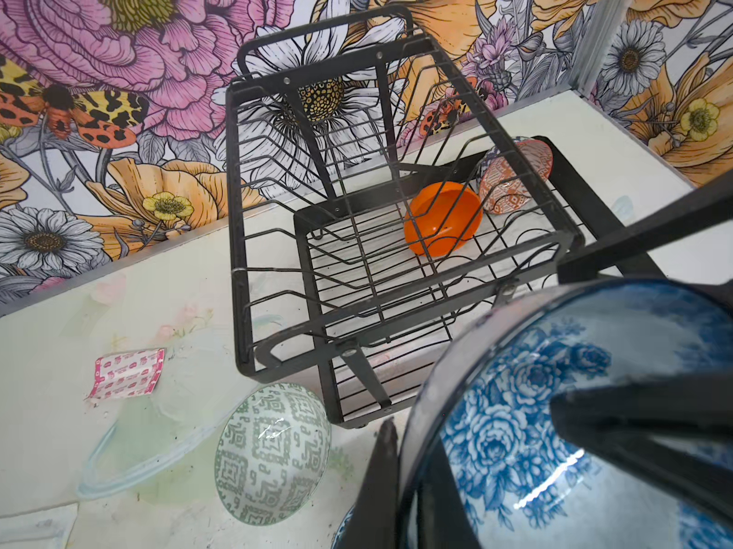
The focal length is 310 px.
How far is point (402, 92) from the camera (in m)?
0.536
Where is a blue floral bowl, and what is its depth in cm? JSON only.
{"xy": [509, 483], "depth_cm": 11.7}
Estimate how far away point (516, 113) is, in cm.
62.4
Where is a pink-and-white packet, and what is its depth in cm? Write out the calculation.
Pixel: (127, 372)
Edge pixels: (95, 378), (161, 370)
Span in pixels = √((161 - 95)² + (378 - 370)²) = 66 px
Real span ≈ 8.9 cm
Distance = focal length × real span / span in pixels = 310 × 8.9 / 66 = 41.8 cm
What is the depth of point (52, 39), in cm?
31.9
